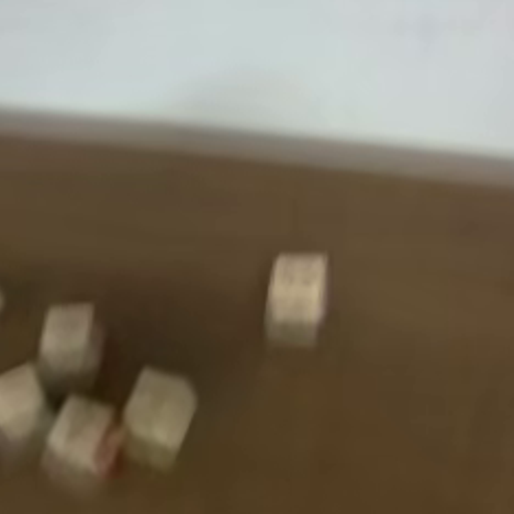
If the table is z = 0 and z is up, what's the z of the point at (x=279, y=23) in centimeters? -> 10
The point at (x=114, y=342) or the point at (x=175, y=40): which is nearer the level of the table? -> point at (x=114, y=342)
